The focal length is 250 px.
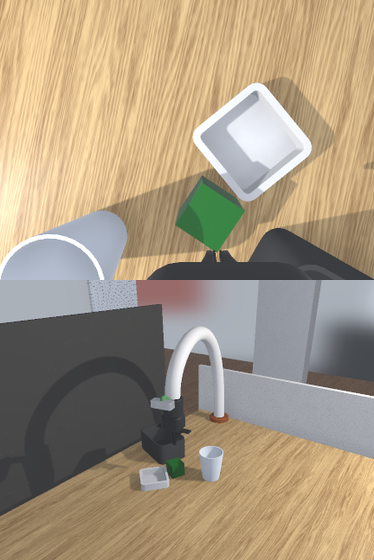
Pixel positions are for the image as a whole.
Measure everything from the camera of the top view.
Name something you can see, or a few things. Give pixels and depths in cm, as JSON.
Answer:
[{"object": "cup", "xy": [65, 260], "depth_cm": 25.4}, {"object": "cube", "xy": [210, 214], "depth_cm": 23.1}, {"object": "tray", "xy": [251, 142], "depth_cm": 27.1}]

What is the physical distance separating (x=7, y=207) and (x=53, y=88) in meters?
0.143

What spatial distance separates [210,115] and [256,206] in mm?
114

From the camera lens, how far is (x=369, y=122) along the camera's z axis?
0.268 meters

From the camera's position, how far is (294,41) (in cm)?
27.0

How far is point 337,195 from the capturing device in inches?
10.67

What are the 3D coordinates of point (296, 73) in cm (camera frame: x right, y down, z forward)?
(12.1, -7.4, 27.1)

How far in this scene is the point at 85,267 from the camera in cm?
26.5

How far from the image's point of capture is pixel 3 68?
0.285 metres

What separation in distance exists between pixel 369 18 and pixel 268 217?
0.246 m

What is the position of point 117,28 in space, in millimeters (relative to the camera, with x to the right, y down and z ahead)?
(-77, -123, 279)

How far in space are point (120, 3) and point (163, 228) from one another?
0.255m

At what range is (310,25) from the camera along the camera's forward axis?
26.9 cm

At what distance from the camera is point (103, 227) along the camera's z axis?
0.763 feet

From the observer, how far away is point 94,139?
282 millimetres
